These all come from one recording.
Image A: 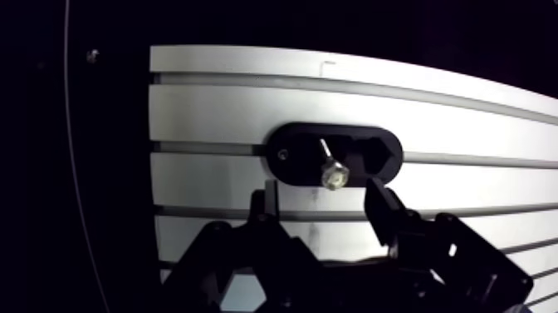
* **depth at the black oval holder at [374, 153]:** 22.8 cm
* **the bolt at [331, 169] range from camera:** 18.3 cm
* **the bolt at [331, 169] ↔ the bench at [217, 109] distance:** 9.3 cm
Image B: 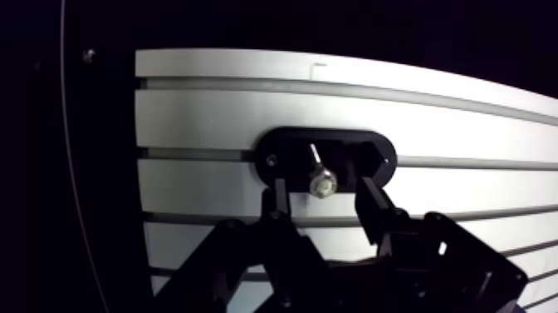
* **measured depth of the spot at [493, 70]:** 22.2 cm
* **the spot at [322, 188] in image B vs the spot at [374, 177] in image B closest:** The spot at [322, 188] in image B
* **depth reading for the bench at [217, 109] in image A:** 22.3 cm
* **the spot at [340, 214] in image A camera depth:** 24.9 cm
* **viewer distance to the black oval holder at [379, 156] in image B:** 22.2 cm
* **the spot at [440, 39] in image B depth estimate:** 21.4 cm
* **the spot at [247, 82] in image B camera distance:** 21.9 cm
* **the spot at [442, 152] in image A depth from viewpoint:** 23.9 cm
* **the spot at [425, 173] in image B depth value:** 23.6 cm
